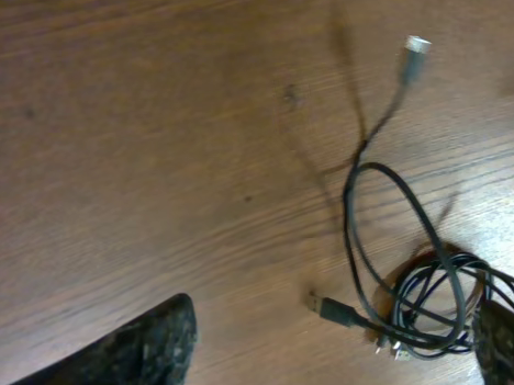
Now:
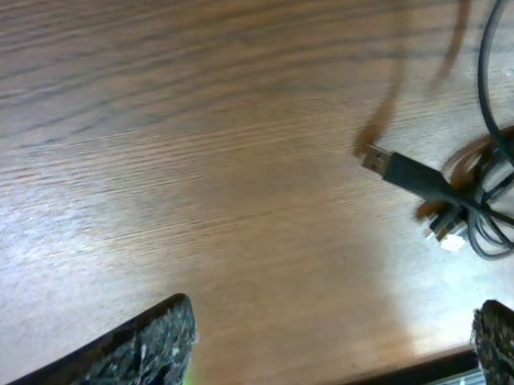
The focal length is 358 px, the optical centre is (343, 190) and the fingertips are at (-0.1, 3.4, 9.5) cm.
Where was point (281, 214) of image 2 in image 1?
[266, 348]
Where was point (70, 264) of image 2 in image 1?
out of view
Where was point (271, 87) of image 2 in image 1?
[245, 265]
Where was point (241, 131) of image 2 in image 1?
[230, 294]
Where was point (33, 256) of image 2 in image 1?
out of view
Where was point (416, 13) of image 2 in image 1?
[315, 213]
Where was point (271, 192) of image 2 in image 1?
[255, 332]
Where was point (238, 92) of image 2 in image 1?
[226, 271]
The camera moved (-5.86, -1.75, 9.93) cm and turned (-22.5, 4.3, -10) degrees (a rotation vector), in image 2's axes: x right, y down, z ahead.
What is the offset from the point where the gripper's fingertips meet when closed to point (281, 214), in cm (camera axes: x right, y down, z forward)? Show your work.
Match in image 1: (266, 348)
Lens distortion: small
With the camera's turn undone = (266, 348) rotated by (22.5, -4.3, 10) degrees = (231, 184)
Shift in x = 231 - 281 = -50 px
Pixels from centre = 231 - 343 = -112 px
Depth = (focal length * move right - pixels from centre * move ahead) / shift = (358 * (-5.86) - (-112) * 9.93) / (-50) = (-2097.88 - (-1112.16)) / (-50) = -985.72 / (-50) = 19.7 cm
Right of the camera = (x - centre x) * depth / focal length = (281 - 343) * 19.7 / 358 = -3.4 cm
Down from the camera = (y - centre y) * depth / focal length = (214 - 190) * 19.7 / 358 = 1.3 cm
From the fingertips = (right, down, depth) - fingertips = (-3.4, 1.3, 19.7) - (-0.1, 3.4, 9.5) = (-3.3, -2.1, 10.2) cm
Between the fingers? no
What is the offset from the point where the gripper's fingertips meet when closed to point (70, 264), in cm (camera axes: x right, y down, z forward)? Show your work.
Match in image 1: out of view, so can't triangulate
Depth: about 18.1 cm
Right of the camera: about -14.0 cm
Down from the camera: about 3.8 cm
From the fingertips = (right, down, depth) - fingertips = (-14.0, 3.8, 18.1) - (-0.1, 3.4, 9.5) = (-13.9, 0.4, 8.6) cm
Between the fingers? no
